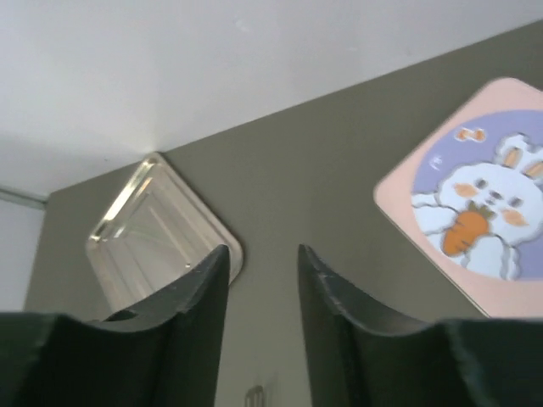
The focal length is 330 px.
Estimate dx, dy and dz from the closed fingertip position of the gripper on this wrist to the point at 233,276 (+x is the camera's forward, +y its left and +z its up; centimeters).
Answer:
(33.6, 5.1, -8.3)

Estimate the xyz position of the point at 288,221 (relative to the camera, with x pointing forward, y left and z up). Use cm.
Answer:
(47.6, -2.4, -2.2)

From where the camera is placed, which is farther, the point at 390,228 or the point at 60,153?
the point at 60,153

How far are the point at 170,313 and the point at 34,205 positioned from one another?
100.3 centimetres

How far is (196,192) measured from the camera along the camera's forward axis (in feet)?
1.93

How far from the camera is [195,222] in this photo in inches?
22.24

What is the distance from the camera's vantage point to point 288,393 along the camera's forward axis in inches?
15.82

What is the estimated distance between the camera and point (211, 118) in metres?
0.56

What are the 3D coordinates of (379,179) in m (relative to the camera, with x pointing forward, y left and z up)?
(0.426, -0.139, 0.035)

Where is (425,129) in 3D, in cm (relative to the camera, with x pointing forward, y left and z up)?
(41.6, -19.4, 9.7)

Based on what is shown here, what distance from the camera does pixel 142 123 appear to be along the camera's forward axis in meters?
0.57

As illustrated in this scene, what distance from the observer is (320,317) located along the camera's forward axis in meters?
0.09

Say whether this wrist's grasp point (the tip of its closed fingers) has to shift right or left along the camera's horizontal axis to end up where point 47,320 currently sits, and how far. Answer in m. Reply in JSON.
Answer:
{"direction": "left", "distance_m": 0.019}

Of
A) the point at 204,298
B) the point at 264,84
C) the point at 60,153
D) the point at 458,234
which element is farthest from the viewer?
the point at 60,153

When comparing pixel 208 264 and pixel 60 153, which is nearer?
pixel 208 264

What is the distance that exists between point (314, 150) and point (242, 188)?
131 millimetres

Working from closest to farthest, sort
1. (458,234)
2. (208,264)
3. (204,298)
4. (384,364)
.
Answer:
(384,364)
(204,298)
(208,264)
(458,234)

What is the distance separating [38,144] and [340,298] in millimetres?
734

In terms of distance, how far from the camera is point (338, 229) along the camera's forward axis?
43.4 cm

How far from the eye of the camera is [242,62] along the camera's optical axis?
447 millimetres

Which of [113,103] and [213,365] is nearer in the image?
[213,365]

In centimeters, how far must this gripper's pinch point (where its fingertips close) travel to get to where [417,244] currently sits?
22.9

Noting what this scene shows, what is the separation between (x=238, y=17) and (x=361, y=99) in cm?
20.3

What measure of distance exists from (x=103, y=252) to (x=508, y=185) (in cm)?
67.9

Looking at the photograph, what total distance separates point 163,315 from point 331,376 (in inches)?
1.57

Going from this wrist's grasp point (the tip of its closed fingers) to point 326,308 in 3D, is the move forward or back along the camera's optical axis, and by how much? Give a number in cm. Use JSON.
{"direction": "back", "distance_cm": 6.8}

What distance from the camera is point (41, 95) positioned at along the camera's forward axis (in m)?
0.50
